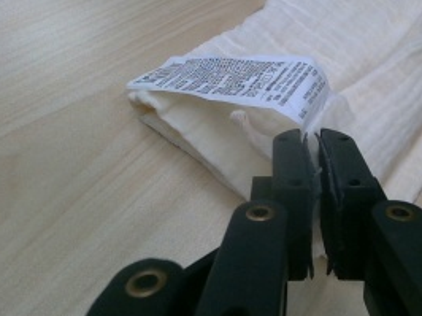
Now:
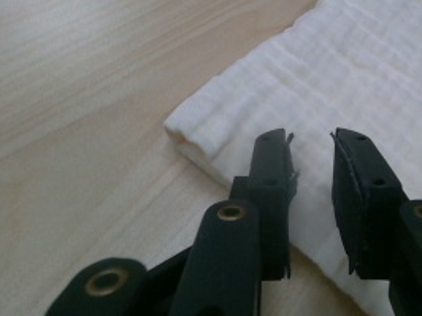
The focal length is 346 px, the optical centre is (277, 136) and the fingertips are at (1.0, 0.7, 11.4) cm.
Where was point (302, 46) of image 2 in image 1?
[245, 37]
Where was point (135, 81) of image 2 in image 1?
[113, 76]
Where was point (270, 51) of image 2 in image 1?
[219, 42]
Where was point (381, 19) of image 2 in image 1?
[315, 16]
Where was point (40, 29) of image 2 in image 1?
[33, 36]
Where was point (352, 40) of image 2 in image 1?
[289, 32]
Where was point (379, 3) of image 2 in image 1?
[315, 4]
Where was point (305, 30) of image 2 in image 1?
[249, 25]
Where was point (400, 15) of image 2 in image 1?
[333, 13]
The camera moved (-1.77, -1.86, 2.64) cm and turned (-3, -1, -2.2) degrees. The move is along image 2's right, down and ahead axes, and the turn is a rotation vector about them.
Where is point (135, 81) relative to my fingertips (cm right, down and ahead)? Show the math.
Same point in image 1: (113, 76)
Lens distortion: small
Corrected for the turn = (113, 76) rotated by (3, 1, 2.2) degrees = (121, 52)
Disparity in y = 52 - 81 = -29 px
Pixels from centre = 52 - 136 = -84 px
Depth = (focal length · move down - pixels from centre · move ahead) / disparity = (346 · (-1.86) - (-84) · 2.64) / (-29) = (-643.56 - (-221.76)) / (-29) = -421.8 / (-29) = 14.5 cm
Right of the camera = (x - centre x) · depth / focal length = (135 - 277) · 14.5 / 346 = -6.0 cm
Down from the camera = (y - centre y) · depth / focal length = (81 - 136) · 14.5 / 346 = -2.3 cm
Offset = (right, down, depth) - fingertips = (-6.0, -2.3, 14.5) - (1.0, 0.7, 11.4) = (-7.0, -3.0, 3.1) cm
Between the fingers? no
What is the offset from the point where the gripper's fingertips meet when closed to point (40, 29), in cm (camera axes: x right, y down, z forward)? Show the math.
Same point in image 1: (33, 36)
Lens distortion: small
Corrected for the turn = (33, 36) rotated by (3, 1, 2.2) degrees = (42, 8)
Disparity in y = 8 - 29 = -21 px
Pixels from centre = 8 - 136 = -128 px
Depth = (focal length · move down - pixels from centre · move ahead) / disparity = (346 · (-1.86) - (-128) · 2.64) / (-21) = (-643.56 - (-337.92)) / (-21) = -305.64 / (-21) = 14.6 cm
Right of the camera ≈ -10.2 cm
Down from the camera ≈ -4.6 cm
Offset = (right, down, depth) - fingertips = (-10.2, -4.6, 14.6) - (1.0, 0.7, 11.4) = (-11.2, -5.3, 3.2) cm
Between the fingers? no
